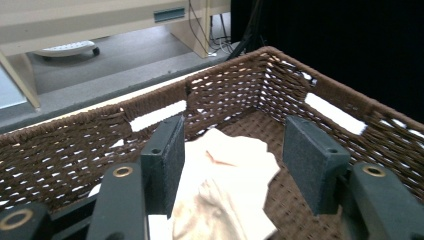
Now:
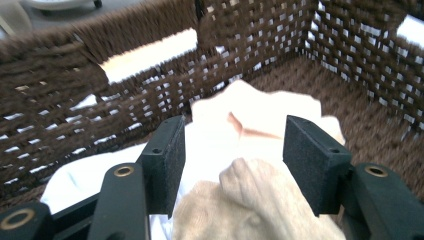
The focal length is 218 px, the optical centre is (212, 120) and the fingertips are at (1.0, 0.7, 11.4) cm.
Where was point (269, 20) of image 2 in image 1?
[231, 92]
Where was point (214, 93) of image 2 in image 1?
[197, 137]
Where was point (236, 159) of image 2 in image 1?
[208, 177]
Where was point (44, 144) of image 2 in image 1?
[89, 170]
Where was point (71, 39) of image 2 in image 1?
[118, 110]
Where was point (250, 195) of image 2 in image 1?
[215, 197]
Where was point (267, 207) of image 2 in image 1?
[225, 204]
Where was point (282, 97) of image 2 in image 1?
[242, 140]
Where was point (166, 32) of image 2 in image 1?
[168, 103]
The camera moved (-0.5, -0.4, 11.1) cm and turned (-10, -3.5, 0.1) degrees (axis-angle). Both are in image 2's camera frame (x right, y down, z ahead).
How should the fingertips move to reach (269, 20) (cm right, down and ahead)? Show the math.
Same point in image 1: (231, 92)
Lens distortion: small, but the shift is too small to rely on once the turn is undone
Depth ~ 20.9 cm
Right of the camera = (x - centre x) * depth / focal length = (269 - 212) * 20.9 / 218 = 5.5 cm
Down from the camera = (y - centre y) * depth / focal length = (20 - 120) * 20.9 / 218 = -9.6 cm
From the fingertips = (right, down, depth) - fingertips = (5.5, -9.6, 20.9) - (1.0, 0.7, 11.4) = (4.5, -10.3, 9.5) cm
If I closed now, would that point be between the fingertips? no
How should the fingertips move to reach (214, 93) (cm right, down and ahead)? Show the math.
Same point in image 1: (197, 137)
Lens distortion: small
Corrected for the turn = (197, 137) rotated by (10, 3.5, -0.1) degrees = (210, 99)
Parallax in y = 99 - 93 = 6 px, too small to triangulate
Depth ~ 22.9 cm
Right of the camera = (x - centre x) * depth / focal length = (214 - 212) * 22.9 / 218 = 0.2 cm
Down from the camera = (y - centre y) * depth / focal length = (93 - 120) * 22.9 / 218 = -2.8 cm
From the fingertips = (right, down, depth) - fingertips = (0.2, -2.8, 22.9) - (1.0, 0.7, 11.4) = (-0.8, -3.5, 11.5) cm
If I closed now, would that point be between the fingertips? no
